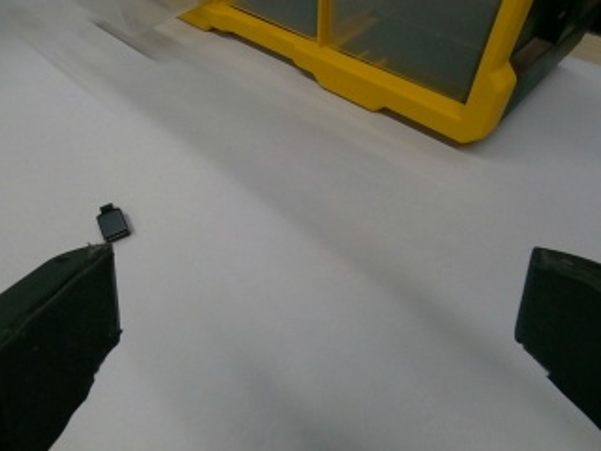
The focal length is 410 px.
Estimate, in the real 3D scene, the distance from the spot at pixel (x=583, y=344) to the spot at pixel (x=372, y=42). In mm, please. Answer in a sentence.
The direct distance between the spot at pixel (x=583, y=344) and the spot at pixel (x=372, y=42) works out to 246 millimeters.
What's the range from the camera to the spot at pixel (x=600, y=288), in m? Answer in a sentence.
In this image, the depth of the spot at pixel (x=600, y=288) is roughly 0.073 meters.
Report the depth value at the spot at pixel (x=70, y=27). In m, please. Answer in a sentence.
The depth of the spot at pixel (x=70, y=27) is 0.390 meters.
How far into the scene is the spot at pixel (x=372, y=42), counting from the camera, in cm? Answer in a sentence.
Relative to the camera, the spot at pixel (x=372, y=42) sits at a depth of 27.7 centimeters.
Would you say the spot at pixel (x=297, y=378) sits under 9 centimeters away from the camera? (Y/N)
N
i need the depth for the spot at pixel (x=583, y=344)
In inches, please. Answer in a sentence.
The spot at pixel (x=583, y=344) is at a depth of 3.0 inches.
